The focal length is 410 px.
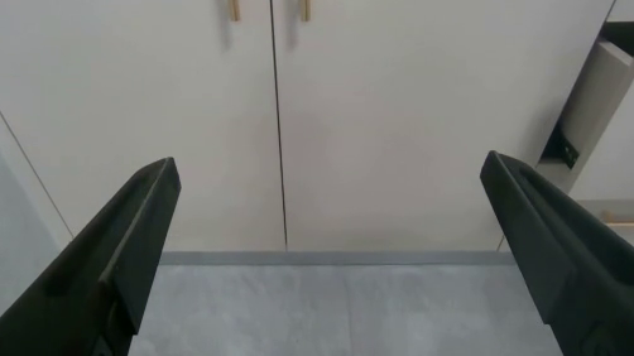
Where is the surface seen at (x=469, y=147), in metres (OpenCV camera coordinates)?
(0.230, -0.046, 0.618)

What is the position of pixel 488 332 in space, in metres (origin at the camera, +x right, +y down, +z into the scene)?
(0.322, 0.293, 0.757)

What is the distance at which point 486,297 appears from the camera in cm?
81.3

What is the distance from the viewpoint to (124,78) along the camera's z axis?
1.742 feet

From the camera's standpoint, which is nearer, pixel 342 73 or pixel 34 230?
pixel 342 73

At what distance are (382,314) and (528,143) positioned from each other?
40.9 cm

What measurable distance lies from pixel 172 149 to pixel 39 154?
209 mm

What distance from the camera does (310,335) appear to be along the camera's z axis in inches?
29.45

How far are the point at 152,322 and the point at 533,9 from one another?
80.7 centimetres

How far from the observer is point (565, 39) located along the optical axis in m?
0.514

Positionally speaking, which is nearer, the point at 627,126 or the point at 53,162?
the point at 627,126

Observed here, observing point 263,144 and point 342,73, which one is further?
point 263,144

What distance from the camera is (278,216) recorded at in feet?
2.313

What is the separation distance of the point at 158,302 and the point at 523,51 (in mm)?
766

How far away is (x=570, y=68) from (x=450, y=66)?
16.1 centimetres

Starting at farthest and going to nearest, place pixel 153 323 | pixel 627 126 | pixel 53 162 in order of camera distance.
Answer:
pixel 153 323
pixel 53 162
pixel 627 126

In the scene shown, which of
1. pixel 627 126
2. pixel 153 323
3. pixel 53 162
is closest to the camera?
pixel 627 126

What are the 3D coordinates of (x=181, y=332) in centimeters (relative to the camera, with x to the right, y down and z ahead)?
(-26.0, 29.7, 74.9)

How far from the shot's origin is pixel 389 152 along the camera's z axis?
62.1 centimetres

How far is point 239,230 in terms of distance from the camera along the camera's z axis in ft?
2.378

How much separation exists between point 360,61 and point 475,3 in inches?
5.88

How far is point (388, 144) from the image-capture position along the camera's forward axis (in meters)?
0.613

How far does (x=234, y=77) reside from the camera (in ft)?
1.756
